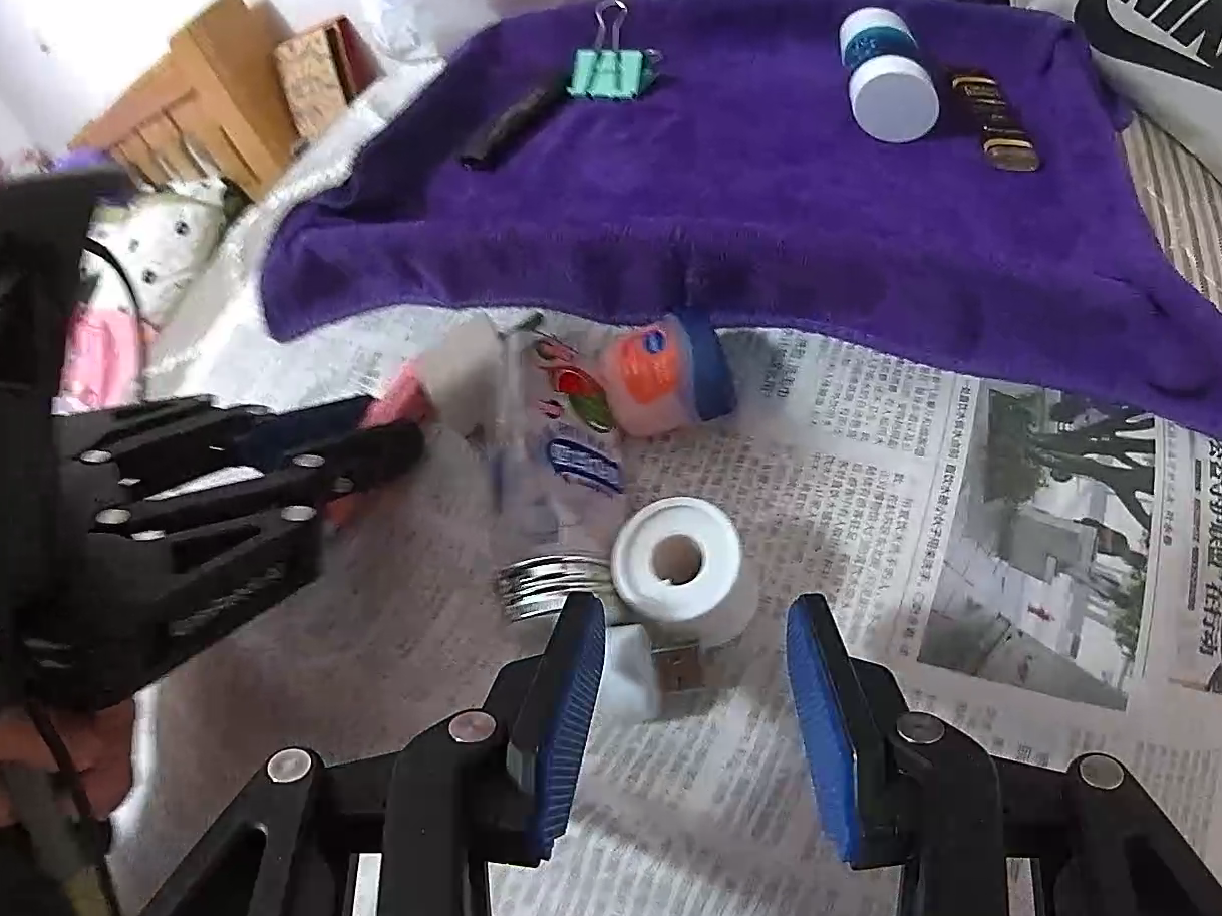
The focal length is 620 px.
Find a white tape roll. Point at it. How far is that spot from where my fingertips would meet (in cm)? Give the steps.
Where the fingertips would meet: at (700, 624), depth ≈ 12.9 cm
White tape roll: at (679, 566), depth ≈ 13.8 cm
Forward = object depth − fingertip depth = 13.8 − 12.9 = 0.9 cm
Right of the fingertips ≈ -0.5 cm
Down from the fingertips ≈ -1.1 cm
Straight-line distance = √(forward² + right² + down²) = √(0.9² + (-0.5)² + (-1.1)²) = 1.5 cm
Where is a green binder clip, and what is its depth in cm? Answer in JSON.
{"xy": [607, 72], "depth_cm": 27.1}
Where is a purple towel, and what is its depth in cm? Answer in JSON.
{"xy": [734, 195], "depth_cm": 22.2}
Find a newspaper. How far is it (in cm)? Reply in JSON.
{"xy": [1070, 575], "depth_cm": 13.9}
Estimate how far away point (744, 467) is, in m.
0.173
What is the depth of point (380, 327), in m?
0.234
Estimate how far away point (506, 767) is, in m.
0.073
